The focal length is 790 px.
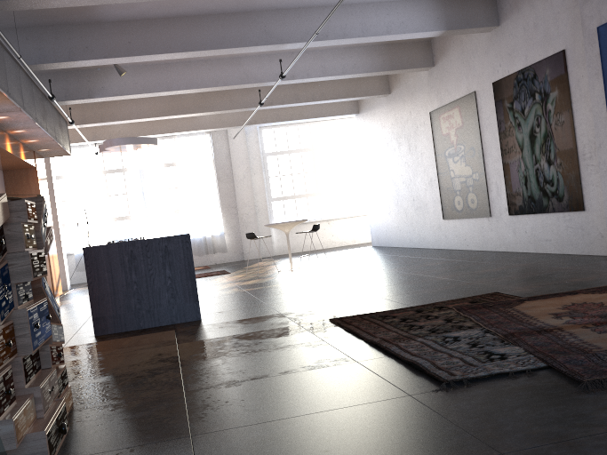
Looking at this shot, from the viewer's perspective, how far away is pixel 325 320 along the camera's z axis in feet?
23.8

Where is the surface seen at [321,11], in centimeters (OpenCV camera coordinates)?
(26, -312, 1137)

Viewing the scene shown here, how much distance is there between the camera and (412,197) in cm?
1698

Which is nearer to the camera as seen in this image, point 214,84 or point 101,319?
point 101,319

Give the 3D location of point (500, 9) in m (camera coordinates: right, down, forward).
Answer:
(2.96, -3.28, 11.75)

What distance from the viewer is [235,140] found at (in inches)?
883

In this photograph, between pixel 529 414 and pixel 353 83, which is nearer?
pixel 529 414

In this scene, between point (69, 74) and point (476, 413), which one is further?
point (69, 74)

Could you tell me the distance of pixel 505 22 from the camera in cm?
1167

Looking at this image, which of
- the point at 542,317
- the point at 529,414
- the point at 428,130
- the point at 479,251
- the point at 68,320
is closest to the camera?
the point at 529,414

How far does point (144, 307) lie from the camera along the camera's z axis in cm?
861

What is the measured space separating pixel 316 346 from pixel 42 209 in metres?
2.27

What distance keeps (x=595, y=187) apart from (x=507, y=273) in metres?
1.73

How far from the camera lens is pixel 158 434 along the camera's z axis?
390 centimetres

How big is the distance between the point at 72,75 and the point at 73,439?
34.8ft

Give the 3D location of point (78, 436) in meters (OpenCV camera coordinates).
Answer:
(-1.15, 1.07, 4.07)

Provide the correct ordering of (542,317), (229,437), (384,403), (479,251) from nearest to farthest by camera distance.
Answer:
1. (229,437)
2. (384,403)
3. (542,317)
4. (479,251)

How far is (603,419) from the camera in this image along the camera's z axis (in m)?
3.13

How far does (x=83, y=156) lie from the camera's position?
21.8 m

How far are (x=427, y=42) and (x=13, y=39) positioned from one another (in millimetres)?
7473

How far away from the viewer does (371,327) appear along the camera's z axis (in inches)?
249

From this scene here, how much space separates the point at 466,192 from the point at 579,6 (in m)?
4.83

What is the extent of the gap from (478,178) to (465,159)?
23.8 inches
